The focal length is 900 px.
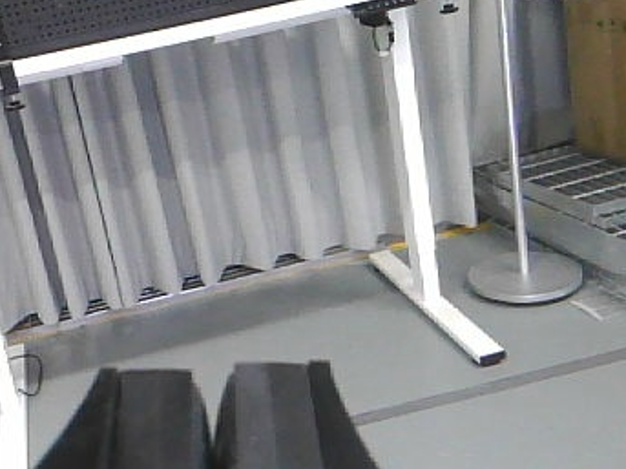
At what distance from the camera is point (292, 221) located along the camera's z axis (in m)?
2.575

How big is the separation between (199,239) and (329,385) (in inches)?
93.52

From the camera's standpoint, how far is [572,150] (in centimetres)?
266.4

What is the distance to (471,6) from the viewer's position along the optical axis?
104.83 inches

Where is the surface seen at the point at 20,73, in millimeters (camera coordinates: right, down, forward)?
(-522, -289, 1562)

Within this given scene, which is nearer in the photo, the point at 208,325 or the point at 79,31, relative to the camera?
the point at 79,31

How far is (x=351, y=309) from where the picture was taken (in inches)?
92.37

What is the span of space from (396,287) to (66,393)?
2.923 feet

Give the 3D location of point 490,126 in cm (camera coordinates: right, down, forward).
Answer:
(54.0, -33.4, 283.7)

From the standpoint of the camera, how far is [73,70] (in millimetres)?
1650

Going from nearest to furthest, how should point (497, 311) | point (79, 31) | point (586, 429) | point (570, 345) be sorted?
point (79, 31) → point (586, 429) → point (570, 345) → point (497, 311)

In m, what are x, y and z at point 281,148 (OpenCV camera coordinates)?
(-0.085, -0.239, 2.491)

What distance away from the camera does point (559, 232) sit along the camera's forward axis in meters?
2.402

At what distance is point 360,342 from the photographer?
7.113ft

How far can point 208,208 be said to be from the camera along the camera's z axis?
2.479m

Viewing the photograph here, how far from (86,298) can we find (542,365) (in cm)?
120.6

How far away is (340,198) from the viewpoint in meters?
2.597

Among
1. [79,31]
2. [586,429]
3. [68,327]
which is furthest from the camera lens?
[68,327]

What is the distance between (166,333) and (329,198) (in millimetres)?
621

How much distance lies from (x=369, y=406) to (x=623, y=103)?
1089 millimetres

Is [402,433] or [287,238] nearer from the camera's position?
[402,433]

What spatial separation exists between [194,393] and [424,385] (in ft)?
6.190

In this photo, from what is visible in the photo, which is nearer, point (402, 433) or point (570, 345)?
point (402, 433)
